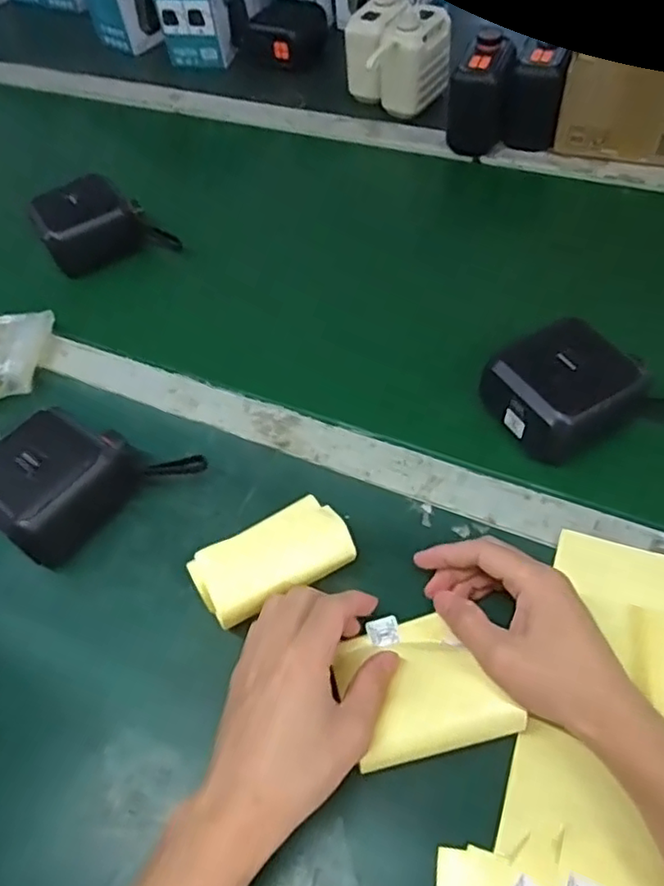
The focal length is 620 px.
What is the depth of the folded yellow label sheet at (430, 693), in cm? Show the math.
Opposite edges: (359, 761), (527, 715)
Actual size ≈ 10.2 cm
Size in pixels = √((527 - 359)² + (761 - 715)²) = 174 px
Distance = focal length × actual size / size in pixels = 620 × 10.2 / 174 = 36.3 cm
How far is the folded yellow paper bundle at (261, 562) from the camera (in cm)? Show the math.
Opposite edges: (200, 597), (344, 521)
Actual size ≈ 10.9 cm
Size in pixels = √((344 - 200)² + (597 - 521)²) = 163 px
Distance = focal length × actual size / size in pixels = 620 × 10.9 / 163 = 41.5 cm
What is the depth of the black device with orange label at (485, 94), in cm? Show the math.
Opposite edges: (490, 29), (463, 156)
Actual size ≈ 14.4 cm
Size in pixels = √((490 - 463)² + (156 - 29)²) = 130 px
Distance = focal length × actual size / size in pixels = 620 × 14.4 / 130 = 68.7 cm
